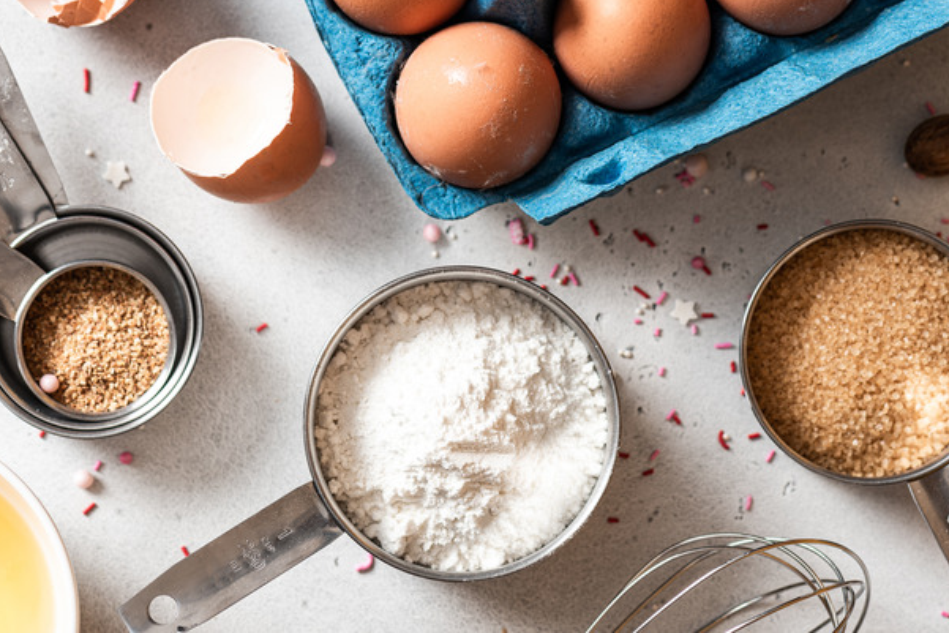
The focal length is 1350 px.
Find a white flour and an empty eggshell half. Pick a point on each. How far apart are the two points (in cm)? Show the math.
White flour: pixel (461, 426), depth ≈ 34.1 cm
Empty eggshell half: pixel (239, 119), depth ≈ 36.5 cm
Offset in the image plane ≈ 10.0 cm
Depth offset = 36.5 - 34.1 = 2.4 cm
Total distance = √(offset in the image plane² + depth offset²) = √(10.0² + 2.4²) = 10.3 cm
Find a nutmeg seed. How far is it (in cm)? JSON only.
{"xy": [943, 146], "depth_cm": 37.0}
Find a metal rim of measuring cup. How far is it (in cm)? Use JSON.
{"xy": [465, 278], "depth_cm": 35.5}
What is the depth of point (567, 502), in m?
0.353
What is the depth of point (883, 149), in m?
0.381
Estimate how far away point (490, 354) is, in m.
0.348
